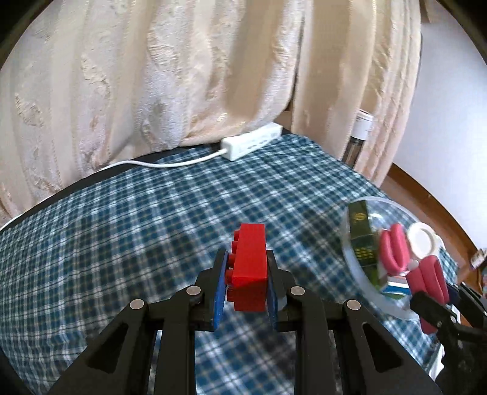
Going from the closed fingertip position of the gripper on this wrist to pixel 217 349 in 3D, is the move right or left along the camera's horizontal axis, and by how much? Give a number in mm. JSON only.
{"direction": "left", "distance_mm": 26}

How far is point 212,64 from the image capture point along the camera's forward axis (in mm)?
304

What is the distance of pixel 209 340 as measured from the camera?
151mm

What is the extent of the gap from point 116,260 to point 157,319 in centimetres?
19.4

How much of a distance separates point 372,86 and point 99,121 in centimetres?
97.7

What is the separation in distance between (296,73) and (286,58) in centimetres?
17.7

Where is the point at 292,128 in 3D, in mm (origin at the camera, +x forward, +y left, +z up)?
(541, -151, 244)

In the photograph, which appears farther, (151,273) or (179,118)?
(179,118)

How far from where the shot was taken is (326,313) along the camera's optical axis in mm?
67

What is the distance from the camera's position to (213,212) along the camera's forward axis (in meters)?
0.279

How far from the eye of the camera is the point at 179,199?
0.970ft

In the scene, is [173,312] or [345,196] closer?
[173,312]

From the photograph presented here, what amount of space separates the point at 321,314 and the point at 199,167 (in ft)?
1.143

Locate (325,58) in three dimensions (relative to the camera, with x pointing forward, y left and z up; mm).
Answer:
(385, -238, 435)

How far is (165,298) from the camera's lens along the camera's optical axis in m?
0.178

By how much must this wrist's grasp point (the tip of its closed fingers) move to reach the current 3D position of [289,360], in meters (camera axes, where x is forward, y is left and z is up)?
(0.006, -0.046, -0.120)

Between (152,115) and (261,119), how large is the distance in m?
0.214

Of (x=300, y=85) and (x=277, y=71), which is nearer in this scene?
(x=277, y=71)

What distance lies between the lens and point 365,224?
0.189 meters

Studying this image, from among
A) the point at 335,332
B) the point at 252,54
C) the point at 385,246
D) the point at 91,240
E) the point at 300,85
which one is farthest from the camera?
the point at 300,85

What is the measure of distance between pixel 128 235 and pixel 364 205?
0.331m

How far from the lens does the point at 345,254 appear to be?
197mm

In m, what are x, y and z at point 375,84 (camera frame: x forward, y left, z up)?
(0.545, -0.579, 0.539)

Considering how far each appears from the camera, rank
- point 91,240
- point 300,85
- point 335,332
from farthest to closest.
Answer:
point 300,85 → point 91,240 → point 335,332

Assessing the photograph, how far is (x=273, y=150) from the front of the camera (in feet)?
1.434

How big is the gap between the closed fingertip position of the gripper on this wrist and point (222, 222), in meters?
0.141

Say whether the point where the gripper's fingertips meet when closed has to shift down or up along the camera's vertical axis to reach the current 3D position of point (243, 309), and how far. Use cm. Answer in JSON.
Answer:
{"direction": "down", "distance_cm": 2.9}
